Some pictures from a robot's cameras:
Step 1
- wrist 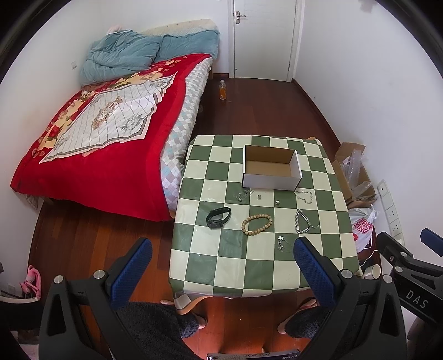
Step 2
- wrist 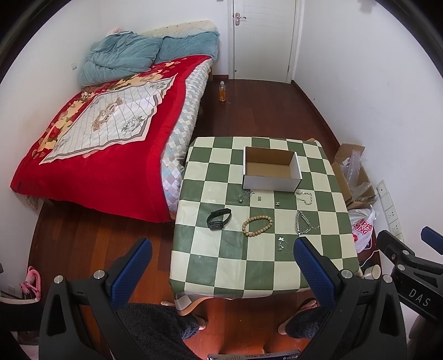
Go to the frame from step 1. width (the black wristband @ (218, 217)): 7.1 centimeters.
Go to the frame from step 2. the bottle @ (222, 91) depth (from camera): 160.9 centimeters.
